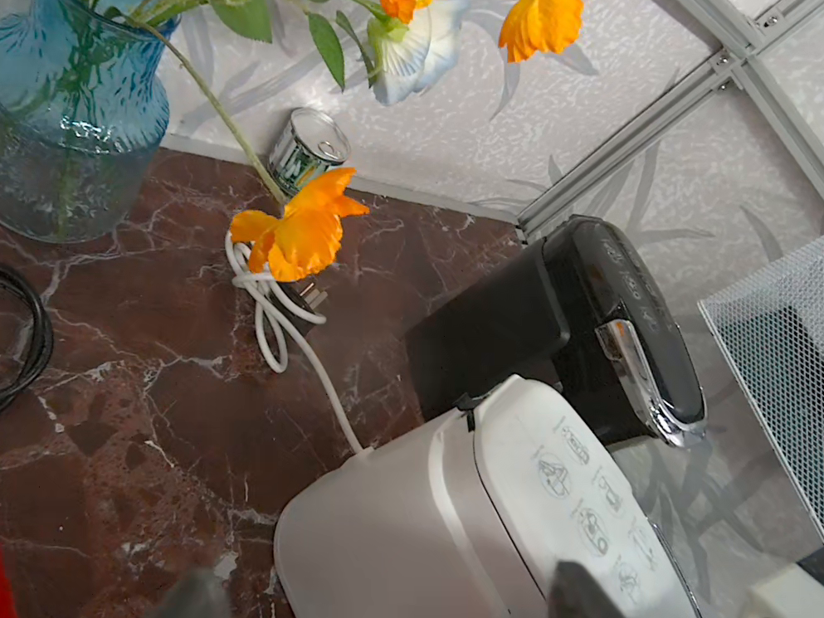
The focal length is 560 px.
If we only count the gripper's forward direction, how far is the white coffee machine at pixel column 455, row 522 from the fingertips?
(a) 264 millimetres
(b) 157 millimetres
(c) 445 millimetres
(b) 157 millimetres
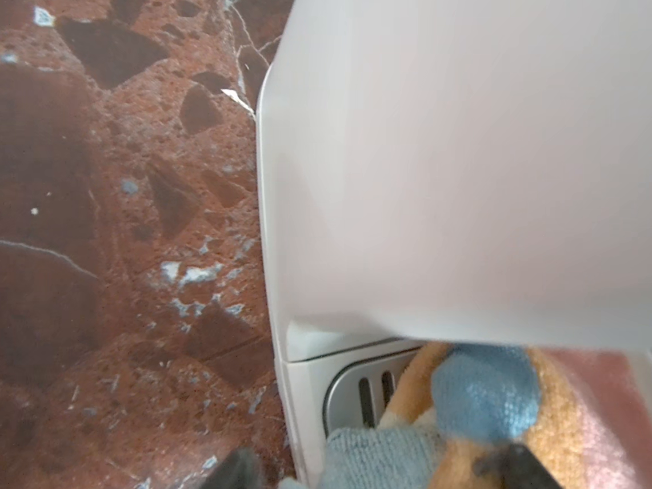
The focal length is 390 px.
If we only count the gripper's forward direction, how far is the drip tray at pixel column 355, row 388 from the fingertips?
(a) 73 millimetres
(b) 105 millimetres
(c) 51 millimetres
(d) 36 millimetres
(c) 51 millimetres
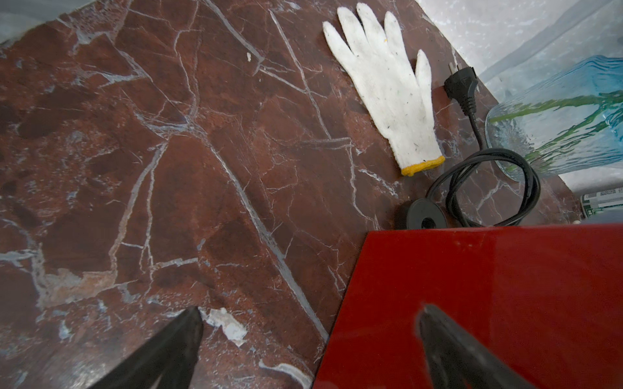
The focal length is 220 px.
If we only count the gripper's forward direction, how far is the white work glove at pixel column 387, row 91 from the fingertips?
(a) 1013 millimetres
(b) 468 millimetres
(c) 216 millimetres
(c) 216 millimetres
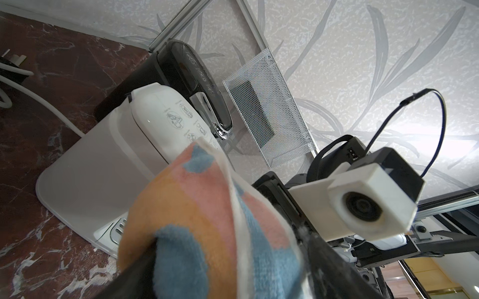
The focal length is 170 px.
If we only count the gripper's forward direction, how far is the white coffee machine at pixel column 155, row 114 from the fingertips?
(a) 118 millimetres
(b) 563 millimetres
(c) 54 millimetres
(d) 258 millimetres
(a) 118 millimetres
